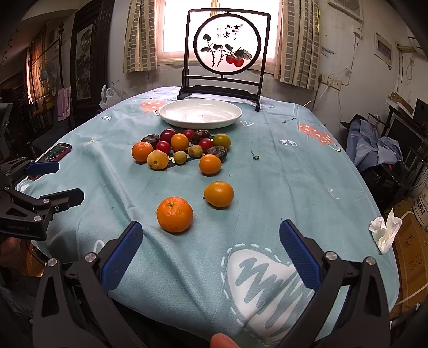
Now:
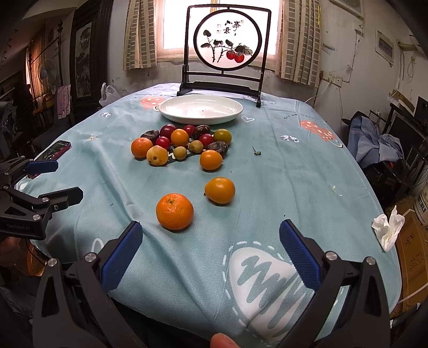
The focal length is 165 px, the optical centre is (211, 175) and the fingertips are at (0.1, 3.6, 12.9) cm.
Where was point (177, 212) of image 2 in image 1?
[177, 215]
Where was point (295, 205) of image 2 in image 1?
[292, 208]
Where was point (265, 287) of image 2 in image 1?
[262, 288]
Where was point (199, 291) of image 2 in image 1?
[198, 291]
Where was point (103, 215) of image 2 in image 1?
[104, 218]
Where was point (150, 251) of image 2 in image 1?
[151, 252]
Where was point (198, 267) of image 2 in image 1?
[197, 268]
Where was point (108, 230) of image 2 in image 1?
[109, 232]
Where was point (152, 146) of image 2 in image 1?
[153, 150]
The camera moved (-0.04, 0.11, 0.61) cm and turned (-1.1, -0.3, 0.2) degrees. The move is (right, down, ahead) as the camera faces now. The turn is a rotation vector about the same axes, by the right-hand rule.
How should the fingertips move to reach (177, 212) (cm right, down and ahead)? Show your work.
In image 1: (177, 215)
Lens distortion: small
Corrected for the turn = (177, 215) rotated by (1.1, 0.3, -0.2) degrees = (178, 212)
Shift in x = 178 - 177 = 1 px, too small to triangulate
Depth by eye ≈ 17.9 cm
Right of the camera ≈ -3.9 cm
Down from the camera ≈ 4.2 cm
From the fingertips = (right, down, depth) - fingertips = (-3.9, 4.2, 17.9) - (0.1, 3.6, 12.9) = (-4.0, 0.6, 5.0) cm
If I closed now, would that point be between the fingertips? no
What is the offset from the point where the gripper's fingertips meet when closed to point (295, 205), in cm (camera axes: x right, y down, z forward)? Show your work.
In image 1: (292, 208)
Lens distortion: too large to triangulate
Depth by eye ≈ 22.8 cm
Right of the camera ≈ 12.9 cm
Down from the camera ≈ 4.7 cm
From the fingertips = (right, down, depth) - fingertips = (12.9, 4.7, 22.8) - (0.1, 3.6, 12.9) = (12.8, 1.1, 9.9) cm
If I closed now, would that point be between the fingertips? no
